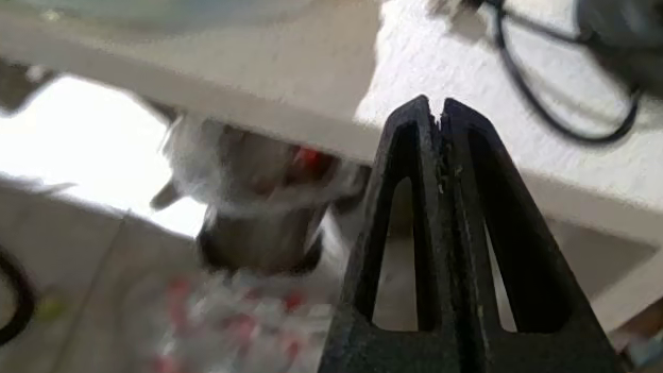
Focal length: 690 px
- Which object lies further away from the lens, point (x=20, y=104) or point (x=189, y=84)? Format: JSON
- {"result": "point (x=20, y=104)"}
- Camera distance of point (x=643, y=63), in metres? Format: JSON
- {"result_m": 0.446}
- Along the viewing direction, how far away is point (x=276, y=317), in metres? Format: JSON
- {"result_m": 1.108}
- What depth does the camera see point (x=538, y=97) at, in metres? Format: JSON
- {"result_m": 0.442}
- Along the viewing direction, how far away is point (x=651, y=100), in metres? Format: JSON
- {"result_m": 0.460}
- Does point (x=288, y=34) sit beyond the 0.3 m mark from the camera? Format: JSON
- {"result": true}
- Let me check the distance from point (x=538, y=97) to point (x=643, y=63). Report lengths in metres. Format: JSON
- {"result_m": 0.078}
